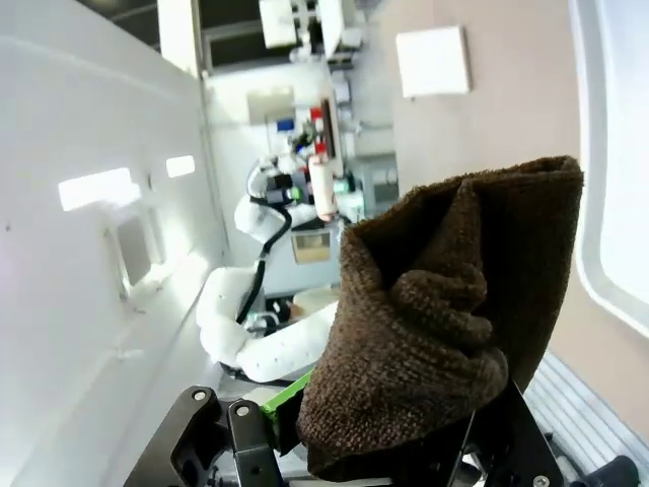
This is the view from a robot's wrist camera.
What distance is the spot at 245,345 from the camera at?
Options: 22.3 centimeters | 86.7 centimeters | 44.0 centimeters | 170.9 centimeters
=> 86.7 centimeters
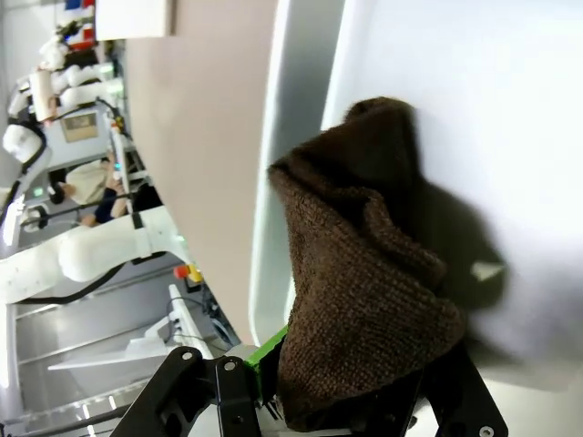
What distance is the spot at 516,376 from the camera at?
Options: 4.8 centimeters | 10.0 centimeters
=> 10.0 centimeters
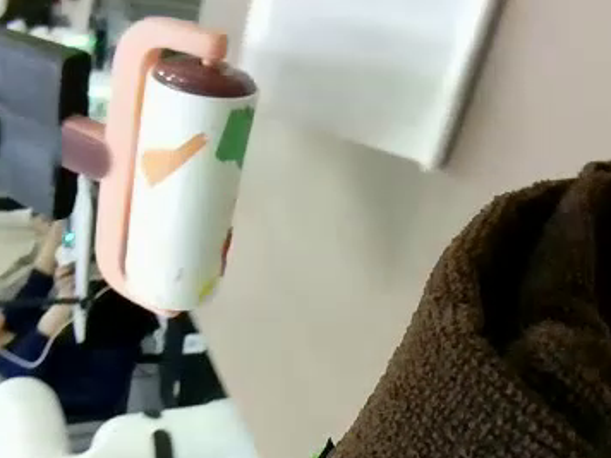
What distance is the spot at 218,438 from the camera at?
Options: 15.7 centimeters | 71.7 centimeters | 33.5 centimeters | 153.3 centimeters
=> 71.7 centimeters
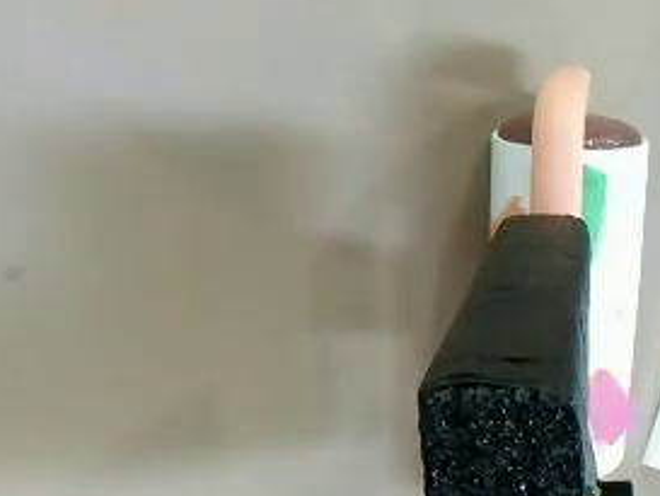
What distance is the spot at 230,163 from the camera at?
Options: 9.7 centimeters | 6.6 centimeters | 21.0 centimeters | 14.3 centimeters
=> 21.0 centimeters
